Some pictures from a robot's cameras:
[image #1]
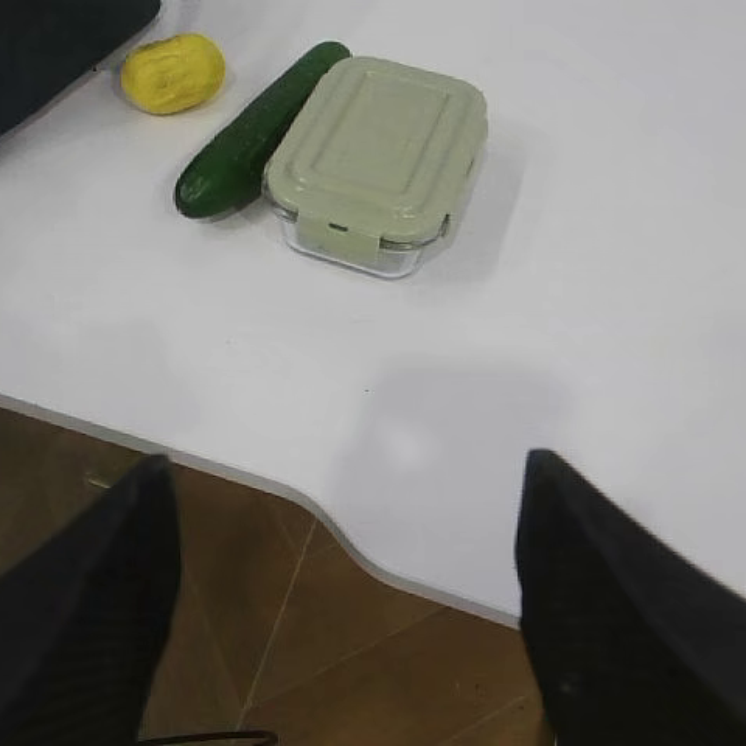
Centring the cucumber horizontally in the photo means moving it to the right.
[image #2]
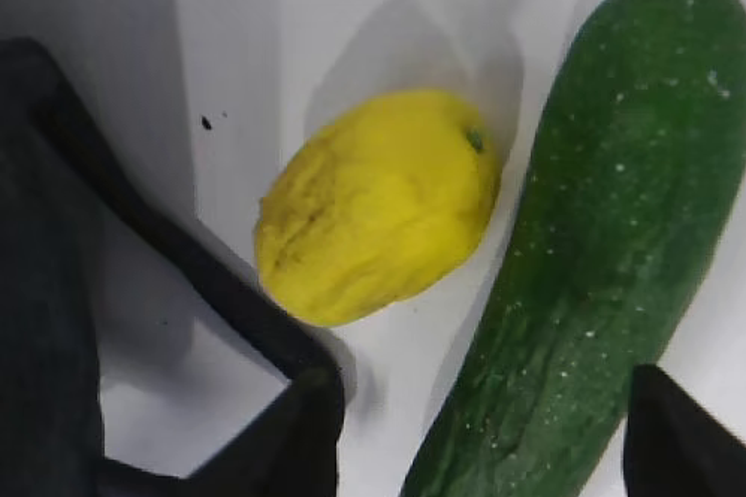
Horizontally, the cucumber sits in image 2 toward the right.
